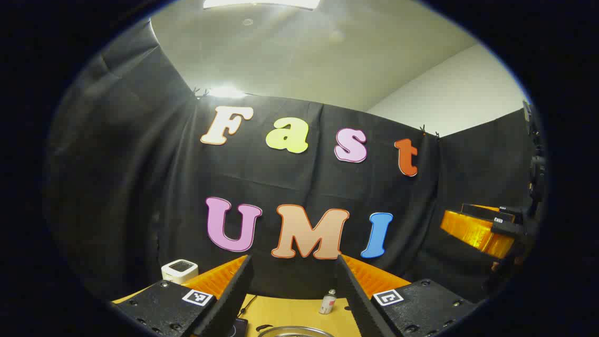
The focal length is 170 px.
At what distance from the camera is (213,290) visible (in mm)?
68

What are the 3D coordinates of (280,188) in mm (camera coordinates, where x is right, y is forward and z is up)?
(-91, 784, -104)

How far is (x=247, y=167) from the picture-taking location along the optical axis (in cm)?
81.2

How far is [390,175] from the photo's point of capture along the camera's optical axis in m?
0.827

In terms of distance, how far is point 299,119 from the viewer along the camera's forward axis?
0.924 m

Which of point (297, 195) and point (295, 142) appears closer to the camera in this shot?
point (297, 195)

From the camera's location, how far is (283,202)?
2.502 feet

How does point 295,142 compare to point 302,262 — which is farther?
point 295,142

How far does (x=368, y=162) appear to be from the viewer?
0.847 meters

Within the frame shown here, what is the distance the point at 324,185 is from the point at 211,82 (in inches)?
100.95

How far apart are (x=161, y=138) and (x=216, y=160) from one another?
39.6 cm

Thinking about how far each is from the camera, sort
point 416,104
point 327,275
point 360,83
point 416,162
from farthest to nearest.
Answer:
point 360,83 > point 416,104 > point 416,162 > point 327,275

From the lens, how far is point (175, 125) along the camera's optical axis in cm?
81.5

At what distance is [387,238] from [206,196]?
97.4cm

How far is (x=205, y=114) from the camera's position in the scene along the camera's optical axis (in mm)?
934

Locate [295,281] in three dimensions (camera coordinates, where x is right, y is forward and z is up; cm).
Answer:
(-1.6, 65.5, -62.8)

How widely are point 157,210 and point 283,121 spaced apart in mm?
938

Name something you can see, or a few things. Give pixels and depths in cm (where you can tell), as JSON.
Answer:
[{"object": "black induction cooktop", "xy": [235, 335]}, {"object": "wooden table", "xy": [295, 311]}, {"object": "small bottle", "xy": [327, 301], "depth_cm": 50.2}]
